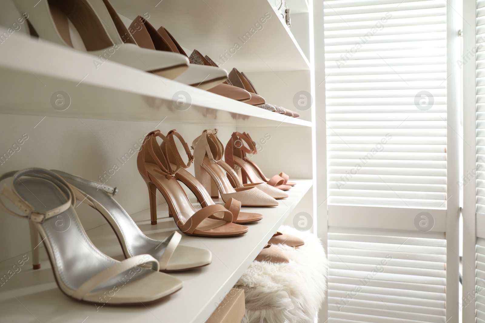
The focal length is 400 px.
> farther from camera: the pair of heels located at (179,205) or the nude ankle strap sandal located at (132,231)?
the pair of heels
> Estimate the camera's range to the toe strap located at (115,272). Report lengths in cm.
36.9 centimetres
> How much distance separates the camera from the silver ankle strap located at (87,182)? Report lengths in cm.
50.3 centimetres
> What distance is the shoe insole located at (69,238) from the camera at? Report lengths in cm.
42.2 centimetres
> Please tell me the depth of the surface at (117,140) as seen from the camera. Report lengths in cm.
71.1 centimetres
